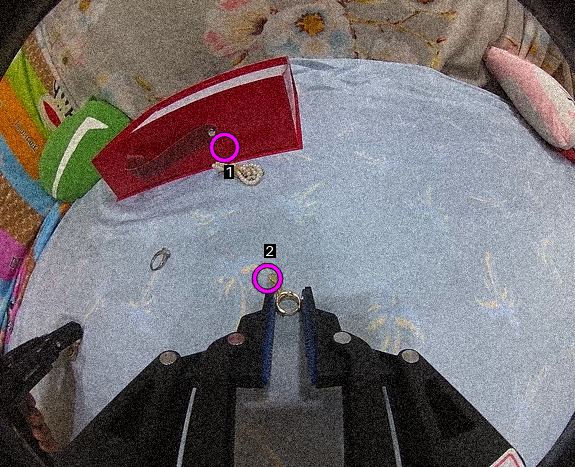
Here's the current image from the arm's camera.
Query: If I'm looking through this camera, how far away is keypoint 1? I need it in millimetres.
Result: 247
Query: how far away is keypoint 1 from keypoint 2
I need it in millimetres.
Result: 184
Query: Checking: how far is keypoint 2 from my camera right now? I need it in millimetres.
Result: 144
